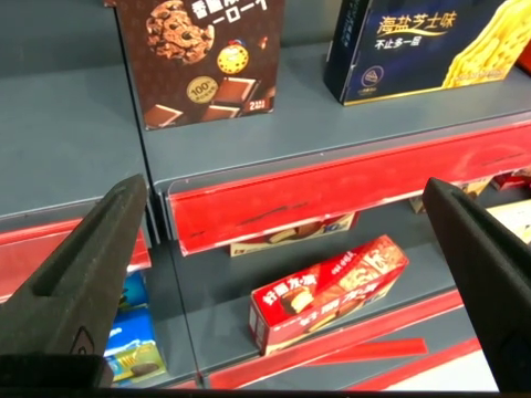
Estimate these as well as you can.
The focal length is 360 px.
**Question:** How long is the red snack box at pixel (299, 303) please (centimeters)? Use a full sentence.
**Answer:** The length of the red snack box at pixel (299, 303) is about 23.8 centimeters.

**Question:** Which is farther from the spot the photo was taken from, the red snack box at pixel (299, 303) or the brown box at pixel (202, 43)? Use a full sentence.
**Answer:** Out of the red snack box at pixel (299, 303) and the brown box at pixel (202, 43), the one further from the camera is the red snack box.

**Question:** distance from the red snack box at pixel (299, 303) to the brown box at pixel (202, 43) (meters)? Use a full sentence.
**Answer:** The direct distance between the red snack box at pixel (299, 303) and the brown box at pixel (202, 43) works out to 0.358 meters.

